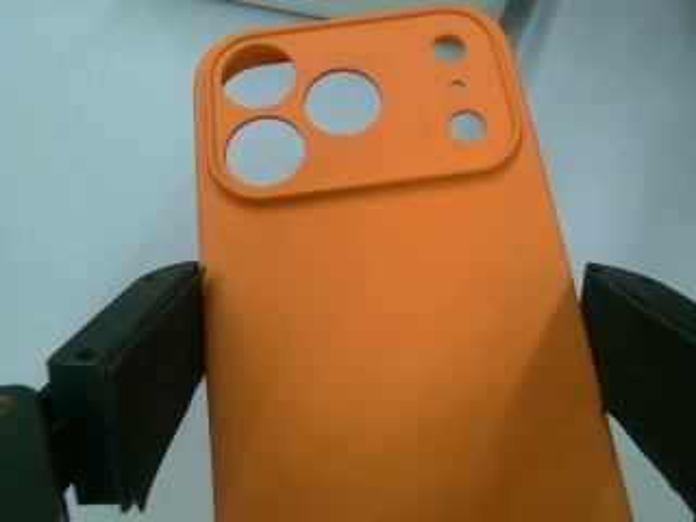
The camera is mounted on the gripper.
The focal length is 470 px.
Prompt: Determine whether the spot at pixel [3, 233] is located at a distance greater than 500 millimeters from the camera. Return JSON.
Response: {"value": false}

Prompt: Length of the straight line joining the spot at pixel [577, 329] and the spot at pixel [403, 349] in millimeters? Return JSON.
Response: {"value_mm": 31}

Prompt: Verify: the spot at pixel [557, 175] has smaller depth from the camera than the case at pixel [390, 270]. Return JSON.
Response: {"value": false}

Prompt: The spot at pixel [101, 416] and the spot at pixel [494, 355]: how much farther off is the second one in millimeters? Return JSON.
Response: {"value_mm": 22}

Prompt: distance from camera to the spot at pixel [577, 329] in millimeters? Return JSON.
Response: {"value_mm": 85}

